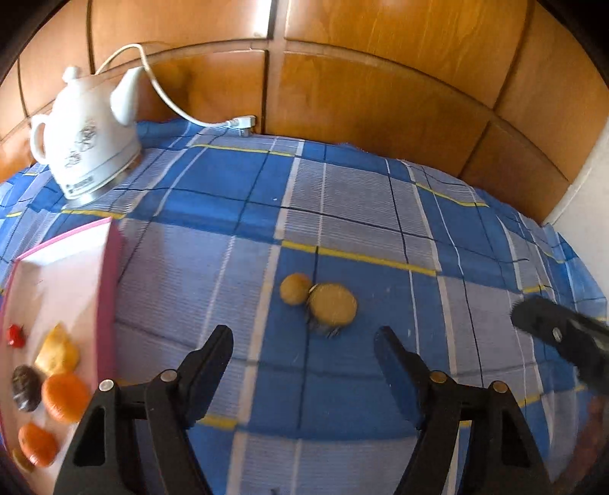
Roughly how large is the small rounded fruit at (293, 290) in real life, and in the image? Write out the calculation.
True size: about 2.5 cm
Opposite edges: (288, 304), (301, 273)
Apparent size = sqrt((301 - 288)^2 + (304 - 273)^2) = 34 px
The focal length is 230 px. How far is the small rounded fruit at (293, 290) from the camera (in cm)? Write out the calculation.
Depth = focal length * true size / apparent size = 230 * 2.5 / 34 = 16.9 cm
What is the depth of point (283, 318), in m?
0.172
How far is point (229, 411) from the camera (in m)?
0.127
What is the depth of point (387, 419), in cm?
13.6
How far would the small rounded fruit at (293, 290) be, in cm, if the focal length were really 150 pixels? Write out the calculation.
Depth = focal length * true size / apparent size = 150 * 2.5 / 34 = 11.0 cm
